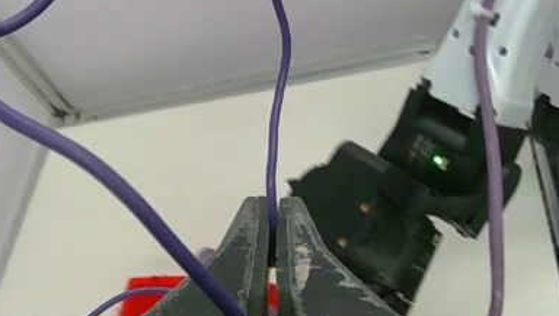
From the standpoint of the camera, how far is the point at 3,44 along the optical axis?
37.72 inches

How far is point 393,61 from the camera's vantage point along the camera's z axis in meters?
0.89

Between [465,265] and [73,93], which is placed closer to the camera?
[465,265]

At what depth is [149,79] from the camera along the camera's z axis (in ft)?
3.37

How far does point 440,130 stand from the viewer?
0.40 meters

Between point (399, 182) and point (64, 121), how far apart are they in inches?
33.13

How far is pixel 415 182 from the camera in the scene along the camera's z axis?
14.66 inches

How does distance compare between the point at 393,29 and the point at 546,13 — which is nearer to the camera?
the point at 546,13

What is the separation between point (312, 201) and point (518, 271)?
0.37m

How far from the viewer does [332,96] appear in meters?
0.86

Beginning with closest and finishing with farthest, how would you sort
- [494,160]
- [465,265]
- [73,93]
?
1. [494,160]
2. [465,265]
3. [73,93]

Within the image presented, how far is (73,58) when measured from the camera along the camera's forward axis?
1.00m

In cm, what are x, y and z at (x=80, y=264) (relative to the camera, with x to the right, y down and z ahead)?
(-26.3, 14.0, 83.8)

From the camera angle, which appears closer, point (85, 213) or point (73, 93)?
point (85, 213)

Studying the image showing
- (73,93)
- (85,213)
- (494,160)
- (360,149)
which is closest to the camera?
(360,149)

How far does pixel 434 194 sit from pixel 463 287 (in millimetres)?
300

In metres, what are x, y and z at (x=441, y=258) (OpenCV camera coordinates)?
(0.173, 0.106, 0.675)

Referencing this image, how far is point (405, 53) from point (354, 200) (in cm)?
59.9

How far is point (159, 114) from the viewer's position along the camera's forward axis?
0.96m

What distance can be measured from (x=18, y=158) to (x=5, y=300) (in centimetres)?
23.8

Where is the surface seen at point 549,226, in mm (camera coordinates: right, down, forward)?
(282, 71, 656)

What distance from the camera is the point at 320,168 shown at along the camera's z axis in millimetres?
361

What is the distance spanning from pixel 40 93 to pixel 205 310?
104.3 cm
